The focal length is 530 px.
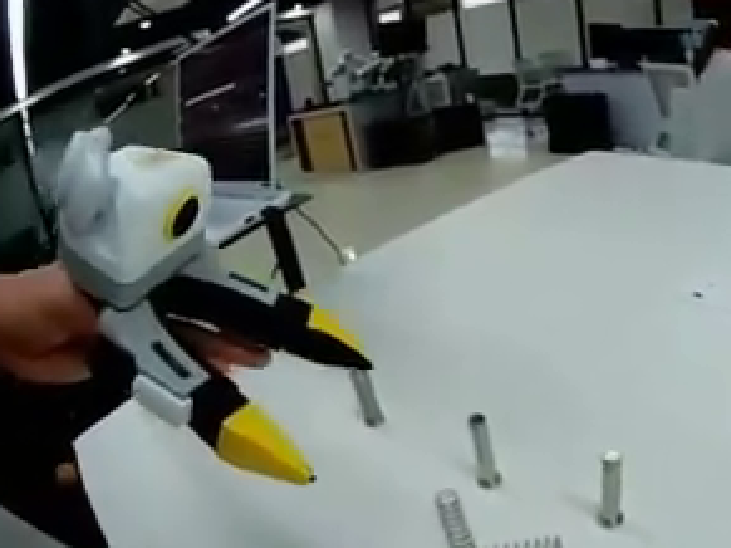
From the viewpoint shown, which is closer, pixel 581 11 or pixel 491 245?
pixel 491 245

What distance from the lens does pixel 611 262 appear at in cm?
60.6

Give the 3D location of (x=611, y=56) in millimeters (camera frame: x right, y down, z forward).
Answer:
(2281, -2305, 4639)

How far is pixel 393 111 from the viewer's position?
5.200m

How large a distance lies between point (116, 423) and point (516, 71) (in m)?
5.549

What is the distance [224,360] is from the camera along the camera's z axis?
31.0 centimetres

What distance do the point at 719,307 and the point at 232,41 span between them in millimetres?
680

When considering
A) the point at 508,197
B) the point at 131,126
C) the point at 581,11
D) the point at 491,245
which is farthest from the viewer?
the point at 131,126

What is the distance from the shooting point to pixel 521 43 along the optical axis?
5438 mm

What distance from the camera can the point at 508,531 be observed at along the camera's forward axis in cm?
29.7

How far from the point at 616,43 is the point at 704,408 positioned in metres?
5.391

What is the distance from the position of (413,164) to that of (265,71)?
4.670 meters

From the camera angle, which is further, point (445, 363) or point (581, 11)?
point (581, 11)

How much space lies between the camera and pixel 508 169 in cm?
425.2

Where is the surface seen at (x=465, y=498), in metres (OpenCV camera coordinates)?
(0.065, 0.153, 0.333)

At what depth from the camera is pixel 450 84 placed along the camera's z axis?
209.92 inches

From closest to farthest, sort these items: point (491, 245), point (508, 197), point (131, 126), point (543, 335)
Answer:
point (543, 335), point (491, 245), point (508, 197), point (131, 126)

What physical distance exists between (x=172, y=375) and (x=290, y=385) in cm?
30.5

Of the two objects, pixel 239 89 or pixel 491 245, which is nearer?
pixel 239 89

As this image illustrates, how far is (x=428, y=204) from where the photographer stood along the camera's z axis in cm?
375.6

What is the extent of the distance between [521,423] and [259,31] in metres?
0.536

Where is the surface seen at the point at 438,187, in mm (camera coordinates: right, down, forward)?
(548, -686, 4126)

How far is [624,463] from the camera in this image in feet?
1.033
